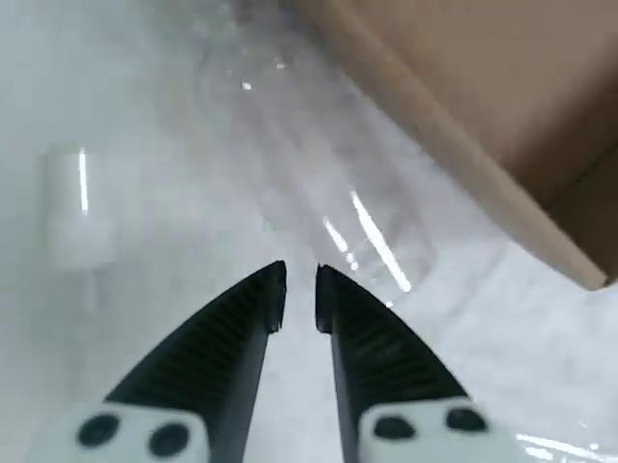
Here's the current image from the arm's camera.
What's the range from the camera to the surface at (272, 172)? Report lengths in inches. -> Depth: 6.6 in.
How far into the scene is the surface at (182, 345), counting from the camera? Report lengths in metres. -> Close to 0.098 m.
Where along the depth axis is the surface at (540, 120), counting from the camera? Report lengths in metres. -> The surface at (540, 120) sits about 0.163 m away.
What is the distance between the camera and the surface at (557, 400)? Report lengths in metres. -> Depth: 0.185 m.
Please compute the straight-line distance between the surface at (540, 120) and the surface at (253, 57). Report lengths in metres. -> That's roughly 0.109 m.
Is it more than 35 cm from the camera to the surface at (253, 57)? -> No.
